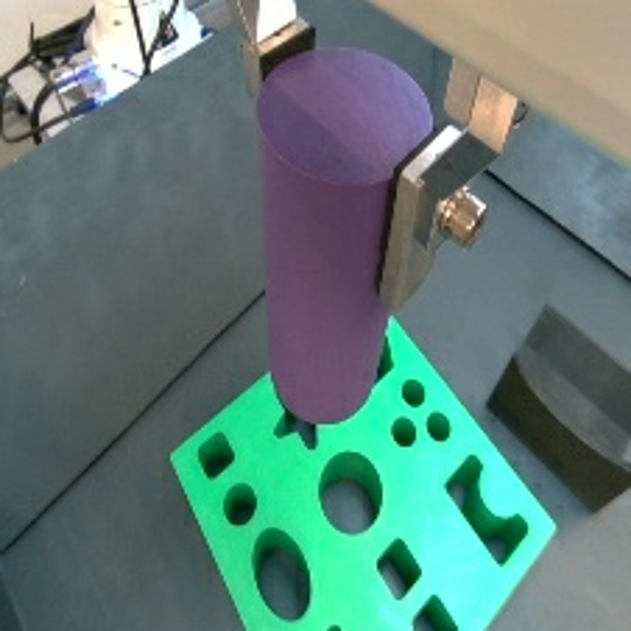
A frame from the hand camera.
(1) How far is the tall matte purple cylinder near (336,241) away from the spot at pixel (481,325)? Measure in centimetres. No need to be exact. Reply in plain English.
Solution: The estimated distance from the spot at pixel (481,325) to the tall matte purple cylinder near (336,241) is 43 cm.
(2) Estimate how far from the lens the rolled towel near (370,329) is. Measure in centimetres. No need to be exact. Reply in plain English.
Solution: I'd need a view that shows the rolled towel, and this one doesn't.
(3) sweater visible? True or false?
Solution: false
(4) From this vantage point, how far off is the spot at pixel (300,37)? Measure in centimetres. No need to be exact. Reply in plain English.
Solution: The spot at pixel (300,37) has a depth from the camera of 13 cm.
